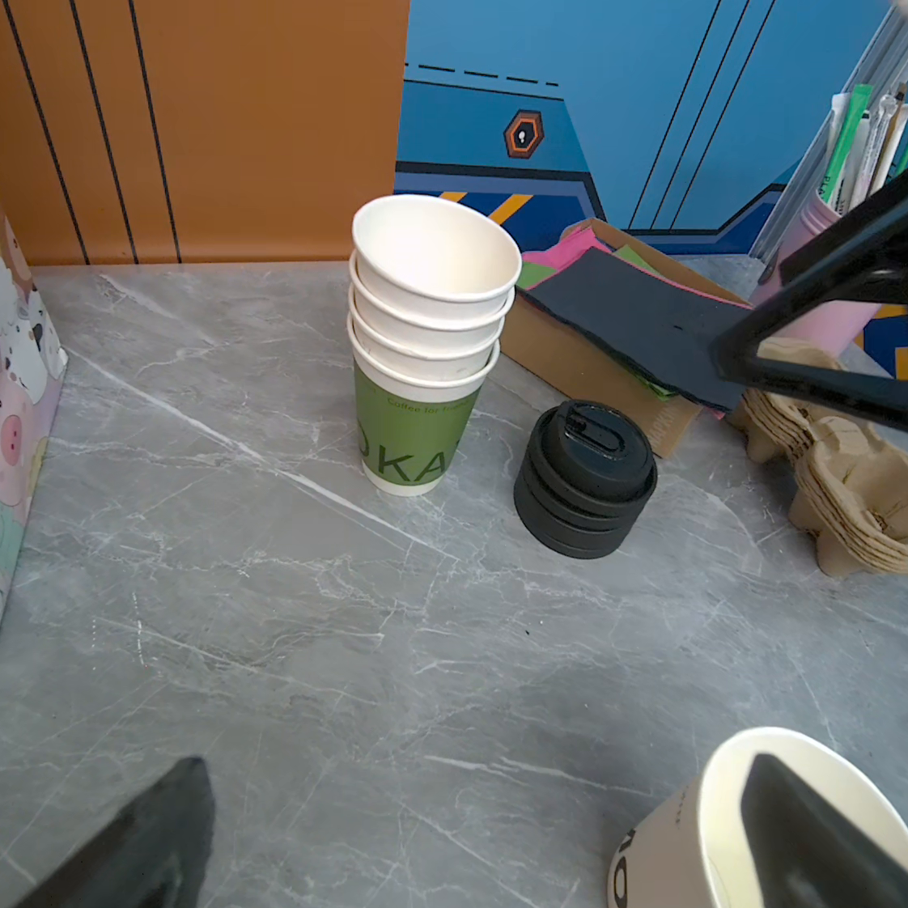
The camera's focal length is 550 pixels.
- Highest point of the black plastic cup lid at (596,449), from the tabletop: 7.1 cm
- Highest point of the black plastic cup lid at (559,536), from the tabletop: 2.4 cm
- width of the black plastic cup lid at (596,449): 7.8 cm
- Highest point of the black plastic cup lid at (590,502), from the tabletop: 5.2 cm
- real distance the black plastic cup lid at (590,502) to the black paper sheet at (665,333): 22.2 cm
